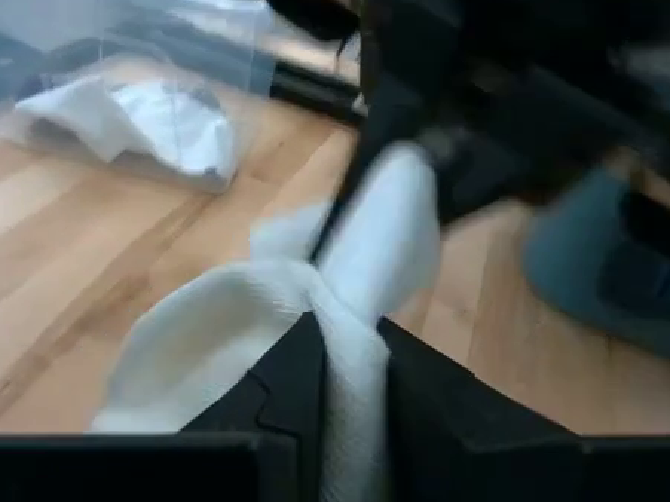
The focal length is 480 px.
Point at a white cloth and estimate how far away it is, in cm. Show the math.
Location: (146, 119)
Edge pixels: (33, 95), (233, 146)
Apparent size = sqrt((233 - 33)^2 + (146 - 95)^2) = 206 px
Real size ≈ 15.4 cm
Distance = focal length * real size / apparent size = 480 * 15.4 / 206 = 35.9 cm
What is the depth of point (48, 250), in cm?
31.2
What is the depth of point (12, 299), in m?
0.28
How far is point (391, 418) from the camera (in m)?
0.09
